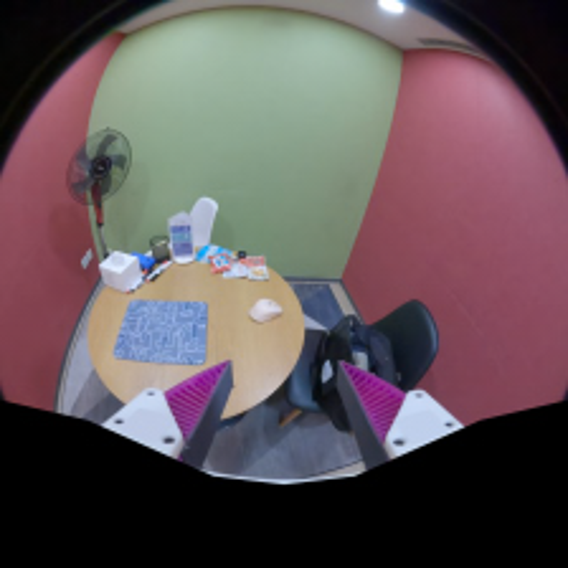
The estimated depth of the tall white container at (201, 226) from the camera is 4.2 ft.
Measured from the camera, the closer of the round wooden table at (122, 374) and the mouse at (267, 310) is the round wooden table.
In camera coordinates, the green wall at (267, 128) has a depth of 4.0 ft.
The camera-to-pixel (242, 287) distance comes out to 2.7 ft.
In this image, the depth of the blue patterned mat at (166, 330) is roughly 2.0 ft.
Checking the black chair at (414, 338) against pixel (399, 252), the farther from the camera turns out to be pixel (399, 252).
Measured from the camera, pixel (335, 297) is 6.9 ft away.
